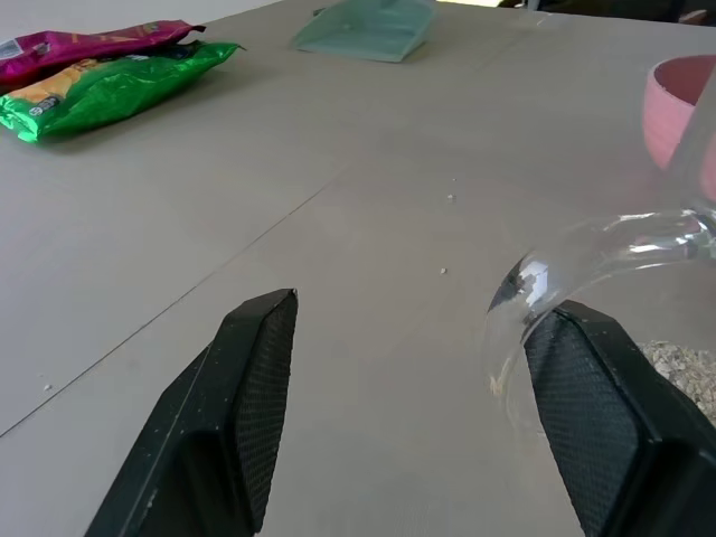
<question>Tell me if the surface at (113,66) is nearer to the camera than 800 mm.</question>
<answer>Yes.</answer>
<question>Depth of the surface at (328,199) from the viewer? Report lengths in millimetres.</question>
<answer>The depth is 243 mm.</answer>
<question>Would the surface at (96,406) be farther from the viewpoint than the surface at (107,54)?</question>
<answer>No.</answer>
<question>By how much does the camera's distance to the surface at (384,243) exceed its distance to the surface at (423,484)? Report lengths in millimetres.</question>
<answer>About 91 mm.</answer>
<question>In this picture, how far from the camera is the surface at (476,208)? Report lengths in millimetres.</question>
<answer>It's roughly 230 mm from the lens.</answer>
